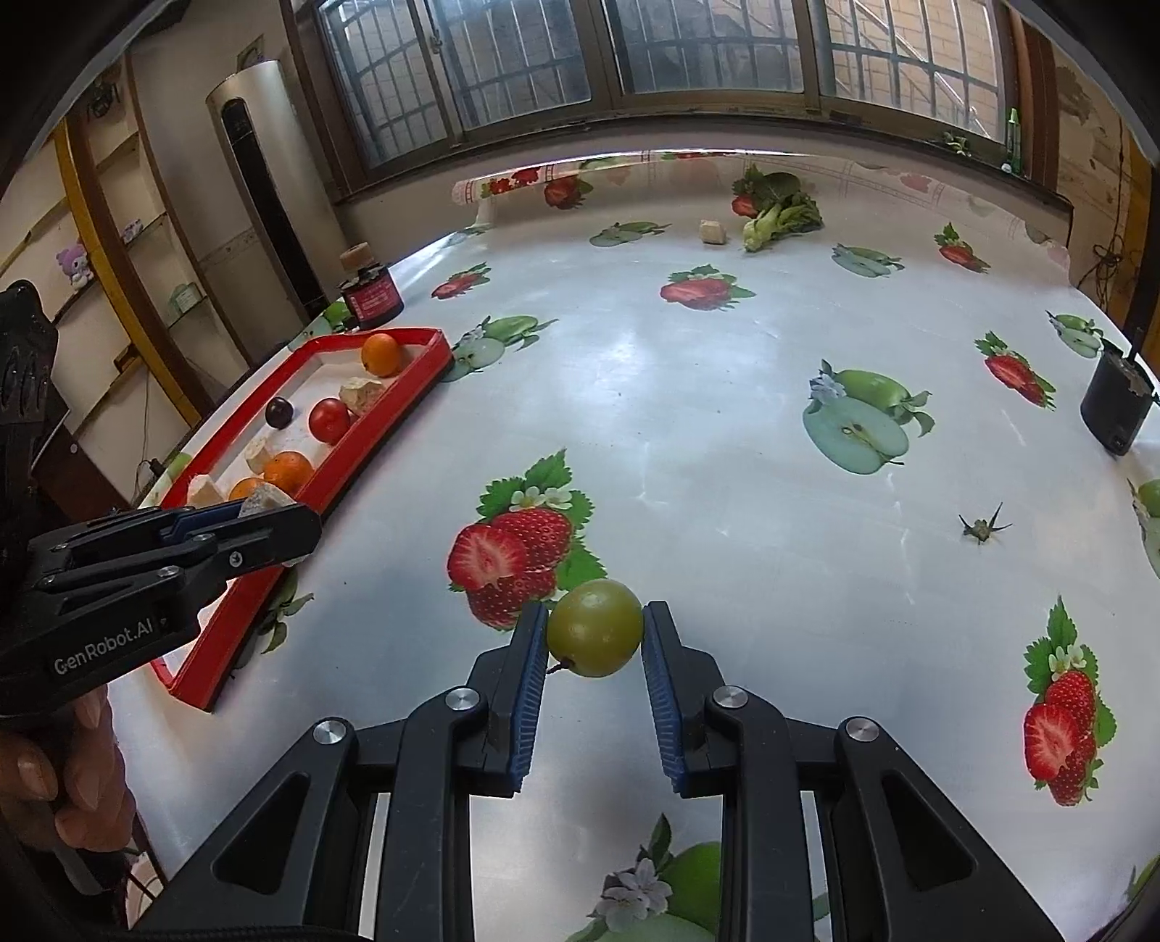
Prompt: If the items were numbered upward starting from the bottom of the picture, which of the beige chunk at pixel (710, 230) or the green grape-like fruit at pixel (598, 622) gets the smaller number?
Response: the green grape-like fruit

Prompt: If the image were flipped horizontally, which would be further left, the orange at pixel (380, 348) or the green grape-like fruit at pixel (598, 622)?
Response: the green grape-like fruit

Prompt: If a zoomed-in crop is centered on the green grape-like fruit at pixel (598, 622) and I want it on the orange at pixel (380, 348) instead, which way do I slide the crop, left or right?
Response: left

